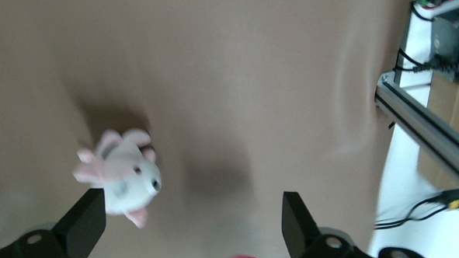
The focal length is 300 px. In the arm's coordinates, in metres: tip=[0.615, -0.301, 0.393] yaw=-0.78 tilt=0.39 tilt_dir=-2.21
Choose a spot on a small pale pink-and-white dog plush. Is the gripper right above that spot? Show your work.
Small pale pink-and-white dog plush: at (118, 168)
Spot straight below the gripper: (192, 30)
Offset right in the picture ≈ -0.135 m
Offset up in the picture ≈ -0.207 m
Picture right, in the arm's axes = (cos(yaw), sin(yaw)) = (cos(-0.78), sin(-0.78)) = (0.711, -0.703)
Picture up, in the arm's axes = (-sin(yaw), cos(yaw)) = (0.703, 0.711)
Move = offset right · picture right + offset up · picture up = -0.135 · (0.711, -0.703) + (-0.207) · (0.703, 0.711) = (-0.242, -0.052) m
New position = tip + move = (0.615, -0.301) + (-0.242, -0.052) = (0.373, -0.353) m
Length of the move = √((-0.242)² + (-0.052)²) = 0.248 m
Lined up (within 0.02 m)? 0.248 ≥ 0.02, so no
